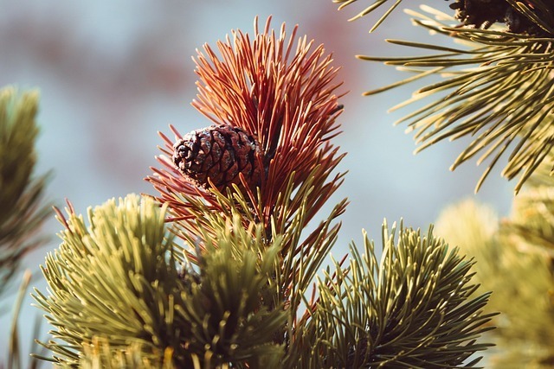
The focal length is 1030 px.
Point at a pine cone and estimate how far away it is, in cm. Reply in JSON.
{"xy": [218, 156], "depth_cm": 47.2}
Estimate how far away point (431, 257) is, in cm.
46.2
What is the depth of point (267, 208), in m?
0.485
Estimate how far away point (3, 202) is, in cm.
62.3
